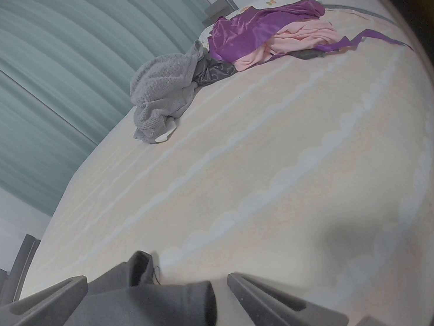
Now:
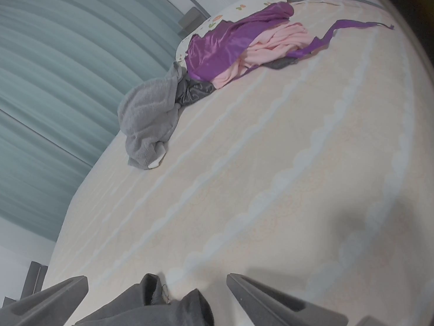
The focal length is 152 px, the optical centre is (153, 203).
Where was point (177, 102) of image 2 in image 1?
[194, 80]
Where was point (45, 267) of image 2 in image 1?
[38, 241]
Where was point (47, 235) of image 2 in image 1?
[45, 210]
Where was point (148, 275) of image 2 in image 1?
[138, 252]
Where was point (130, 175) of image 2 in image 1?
[134, 150]
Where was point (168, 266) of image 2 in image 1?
[164, 245]
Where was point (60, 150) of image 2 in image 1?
[67, 125]
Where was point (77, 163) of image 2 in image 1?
[83, 141]
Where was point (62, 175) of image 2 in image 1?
[67, 151]
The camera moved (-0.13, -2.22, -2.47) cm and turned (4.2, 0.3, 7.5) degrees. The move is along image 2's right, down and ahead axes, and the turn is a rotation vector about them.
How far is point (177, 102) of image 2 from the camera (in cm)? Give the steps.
Same point in image 1: (194, 80)
Lens distortion: too large to triangulate
Estimated depth ≈ 33.7 cm
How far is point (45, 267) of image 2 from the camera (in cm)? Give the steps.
Same point in image 1: (38, 241)
Lens distortion: too large to triangulate
Estimated depth ≈ 191.1 cm
